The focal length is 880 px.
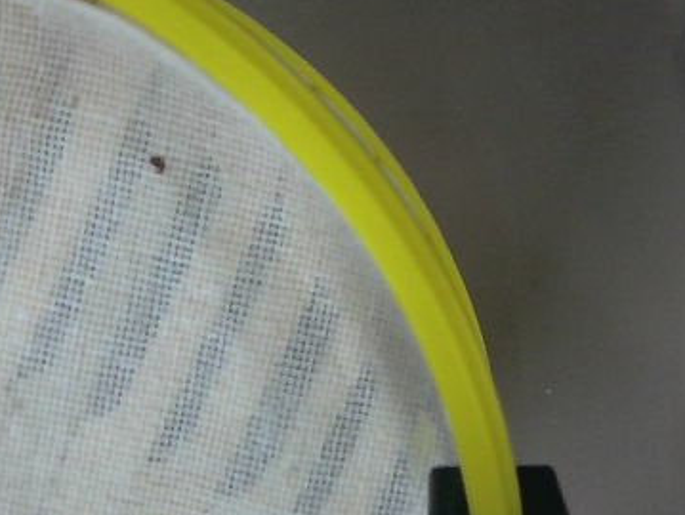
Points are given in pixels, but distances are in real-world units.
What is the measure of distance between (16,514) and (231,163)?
0.289 ft

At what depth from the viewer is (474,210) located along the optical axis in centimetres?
27.3

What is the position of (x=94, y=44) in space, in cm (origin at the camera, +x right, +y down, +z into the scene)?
(-4.7, -4.1, 17.1)

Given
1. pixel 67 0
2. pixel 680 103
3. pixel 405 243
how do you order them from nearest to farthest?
pixel 405 243
pixel 67 0
pixel 680 103

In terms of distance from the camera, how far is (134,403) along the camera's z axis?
18.8 centimetres

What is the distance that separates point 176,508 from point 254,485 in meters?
0.017

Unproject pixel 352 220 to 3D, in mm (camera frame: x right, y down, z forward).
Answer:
(2, -6, 143)

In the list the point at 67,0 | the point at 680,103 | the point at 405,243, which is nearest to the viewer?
the point at 405,243

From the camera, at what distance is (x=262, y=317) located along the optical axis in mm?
179

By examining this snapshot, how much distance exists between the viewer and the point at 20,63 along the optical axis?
0.569 ft

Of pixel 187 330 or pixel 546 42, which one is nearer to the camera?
pixel 187 330

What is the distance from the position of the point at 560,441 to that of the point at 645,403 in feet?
0.097

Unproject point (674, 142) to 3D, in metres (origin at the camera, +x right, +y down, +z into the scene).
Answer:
(0.102, -0.035, 0.262)

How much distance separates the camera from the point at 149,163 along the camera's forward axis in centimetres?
17.8

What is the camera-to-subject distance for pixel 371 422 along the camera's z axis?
0.179 m

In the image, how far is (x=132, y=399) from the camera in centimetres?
18.8

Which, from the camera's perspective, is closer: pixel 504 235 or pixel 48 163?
pixel 48 163

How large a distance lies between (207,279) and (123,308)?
0.019m

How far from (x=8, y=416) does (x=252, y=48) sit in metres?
0.097

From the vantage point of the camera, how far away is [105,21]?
0.170 metres

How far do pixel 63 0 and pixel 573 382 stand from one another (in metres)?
0.186

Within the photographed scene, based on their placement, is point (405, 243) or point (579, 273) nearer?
point (405, 243)

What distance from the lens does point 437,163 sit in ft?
0.896
